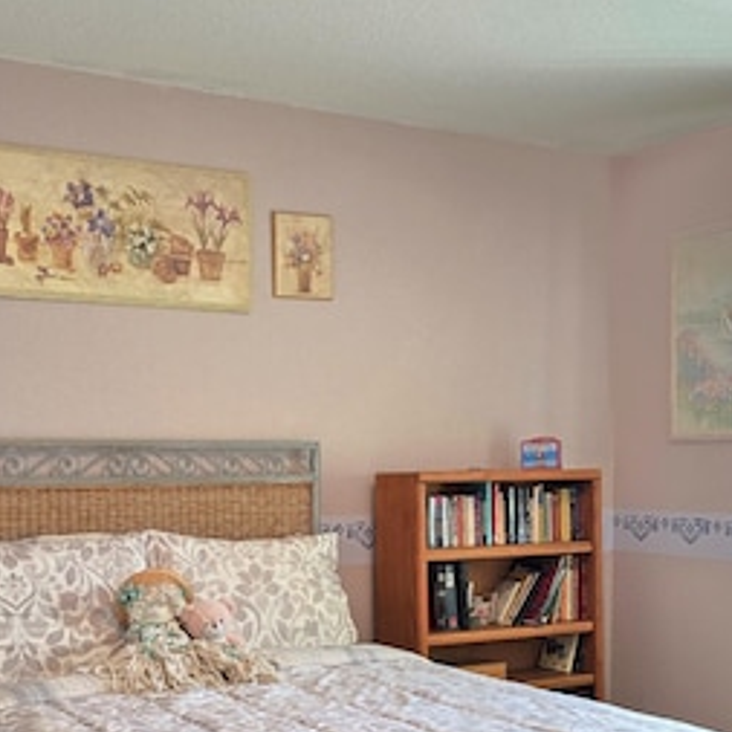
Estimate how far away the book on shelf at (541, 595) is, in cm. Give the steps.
Edge pixels: (559, 557), (538, 625)
Real span ≈ 25.5 cm
Apparent span = sqrt((559 - 538)^2 + (625 - 557)^2) = 71 px
Focal length ≈ 1240 px
Depth = focal length * real span / apparent span = 1240 * 25.5 / 71 = 445.4 cm
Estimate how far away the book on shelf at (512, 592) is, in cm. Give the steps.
Edge pixels: (527, 566), (495, 625)
Real span ≈ 23.8 cm
Apparent span = sqrt((527 - 495)^2 + (625 - 566)^2) = 67 px
Depth = focal length * real span / apparent span = 1240 * 23.8 / 67 = 440.5 cm
